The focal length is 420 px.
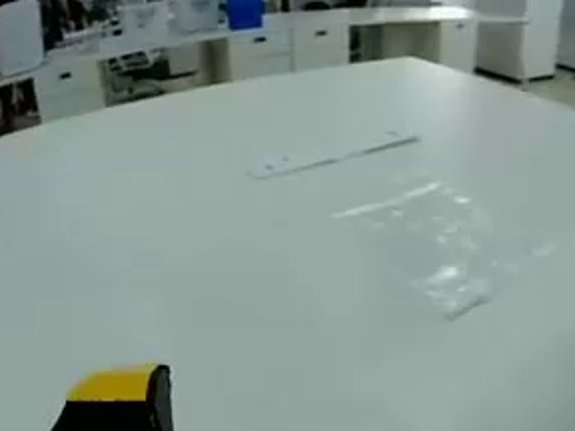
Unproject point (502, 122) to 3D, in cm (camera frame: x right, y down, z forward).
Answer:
(41.6, -18.1, 73.8)

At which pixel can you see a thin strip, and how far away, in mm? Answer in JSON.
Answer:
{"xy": [332, 154], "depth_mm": 664}

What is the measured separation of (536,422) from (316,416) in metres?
0.157

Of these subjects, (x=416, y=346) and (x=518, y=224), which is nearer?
(x=416, y=346)

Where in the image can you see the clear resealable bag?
(436, 242)

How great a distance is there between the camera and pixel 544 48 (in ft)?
12.566

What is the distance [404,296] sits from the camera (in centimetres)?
37.5

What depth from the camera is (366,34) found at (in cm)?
362.5

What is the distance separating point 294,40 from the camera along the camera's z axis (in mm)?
2463

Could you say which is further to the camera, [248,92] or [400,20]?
[400,20]

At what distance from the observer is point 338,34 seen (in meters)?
2.564

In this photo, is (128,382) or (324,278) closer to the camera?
(128,382)

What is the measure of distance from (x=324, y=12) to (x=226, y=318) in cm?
338.2

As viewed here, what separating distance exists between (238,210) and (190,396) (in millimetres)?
277

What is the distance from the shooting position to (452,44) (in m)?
3.083

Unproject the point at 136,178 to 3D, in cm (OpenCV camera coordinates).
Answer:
(-24.5, -5.3, 65.0)

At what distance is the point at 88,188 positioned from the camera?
636mm

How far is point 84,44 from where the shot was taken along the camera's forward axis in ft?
8.365

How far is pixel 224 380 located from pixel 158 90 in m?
4.139
